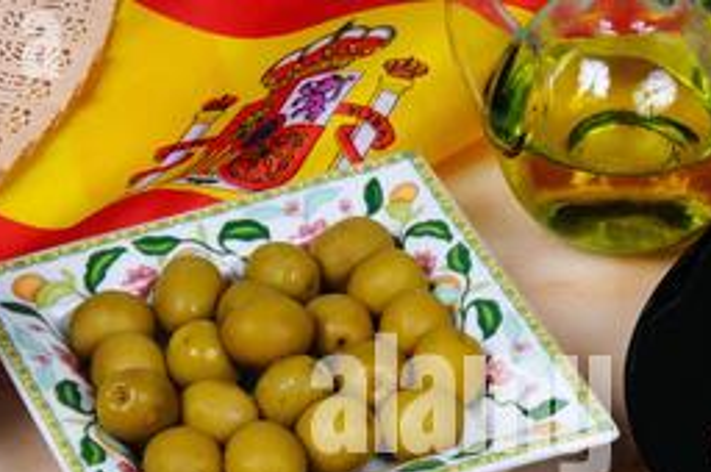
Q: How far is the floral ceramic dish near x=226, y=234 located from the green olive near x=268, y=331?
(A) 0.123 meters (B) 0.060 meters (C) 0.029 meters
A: B
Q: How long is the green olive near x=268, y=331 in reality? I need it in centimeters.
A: 2.3 centimeters
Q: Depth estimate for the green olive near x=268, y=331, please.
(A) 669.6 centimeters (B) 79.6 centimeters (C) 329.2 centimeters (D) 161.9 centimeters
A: B
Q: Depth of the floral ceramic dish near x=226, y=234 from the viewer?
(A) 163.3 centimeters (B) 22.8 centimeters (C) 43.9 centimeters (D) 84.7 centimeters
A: D
